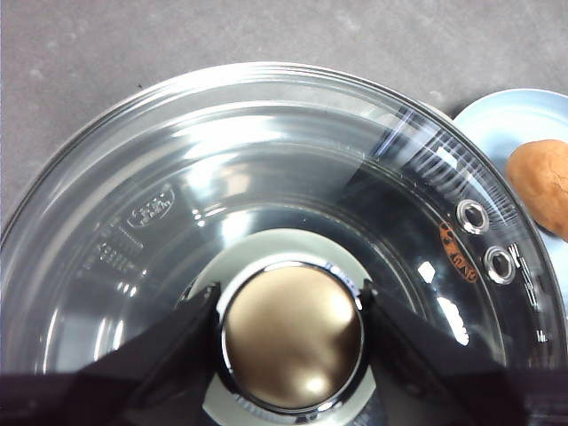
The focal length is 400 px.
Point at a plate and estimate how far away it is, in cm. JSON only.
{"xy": [503, 120], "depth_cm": 37.1}
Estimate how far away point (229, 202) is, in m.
0.18
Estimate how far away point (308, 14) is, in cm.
40.0
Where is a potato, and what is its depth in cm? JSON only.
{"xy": [537, 166], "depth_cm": 31.5}
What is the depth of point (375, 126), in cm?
17.2
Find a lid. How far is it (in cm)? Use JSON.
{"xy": [224, 154], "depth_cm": 17.0}
